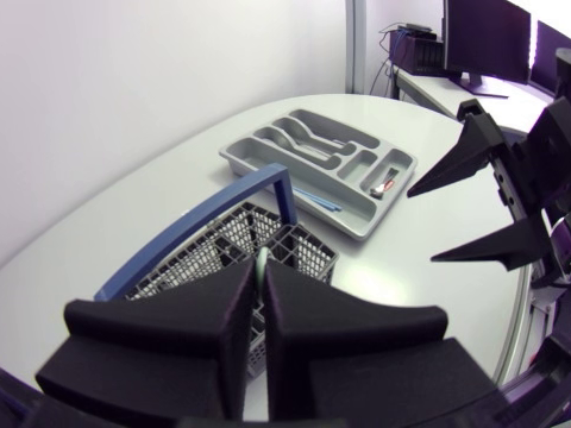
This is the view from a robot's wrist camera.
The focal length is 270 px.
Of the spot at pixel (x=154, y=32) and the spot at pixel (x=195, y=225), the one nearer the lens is the spot at pixel (x=195, y=225).
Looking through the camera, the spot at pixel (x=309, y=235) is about 305 mm away.
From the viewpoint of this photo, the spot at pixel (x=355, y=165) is 561 mm away.
